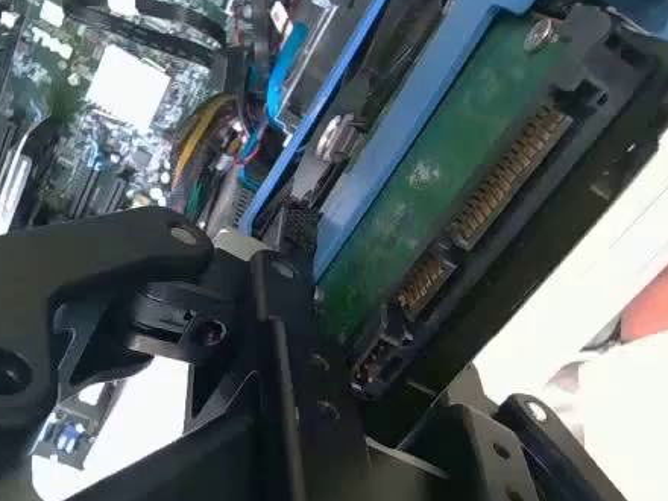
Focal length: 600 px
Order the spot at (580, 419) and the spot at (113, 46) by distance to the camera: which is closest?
the spot at (113, 46)
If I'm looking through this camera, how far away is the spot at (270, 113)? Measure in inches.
roughly 13.1 in
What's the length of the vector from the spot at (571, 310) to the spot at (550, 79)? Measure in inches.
roughly 19.5 in
